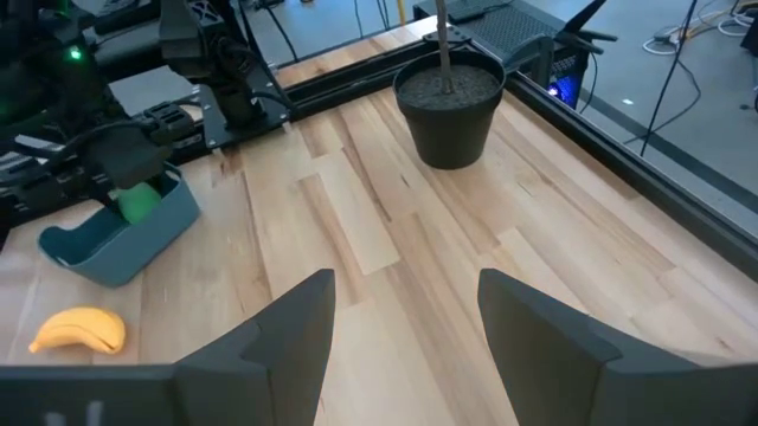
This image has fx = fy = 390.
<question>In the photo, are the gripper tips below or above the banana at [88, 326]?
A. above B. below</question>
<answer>A. above</answer>
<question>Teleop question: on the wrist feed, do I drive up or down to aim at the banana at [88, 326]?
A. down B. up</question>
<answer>A. down</answer>
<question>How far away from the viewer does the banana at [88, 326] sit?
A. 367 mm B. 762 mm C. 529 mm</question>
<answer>A. 367 mm</answer>
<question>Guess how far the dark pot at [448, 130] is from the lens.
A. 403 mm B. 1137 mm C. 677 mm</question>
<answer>A. 403 mm</answer>
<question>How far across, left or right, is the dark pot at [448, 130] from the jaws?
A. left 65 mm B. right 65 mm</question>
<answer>B. right 65 mm</answer>
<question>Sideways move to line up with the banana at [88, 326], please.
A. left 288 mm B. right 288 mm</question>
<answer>A. left 288 mm</answer>
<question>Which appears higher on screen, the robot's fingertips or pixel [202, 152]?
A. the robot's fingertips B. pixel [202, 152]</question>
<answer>B. pixel [202, 152]</answer>
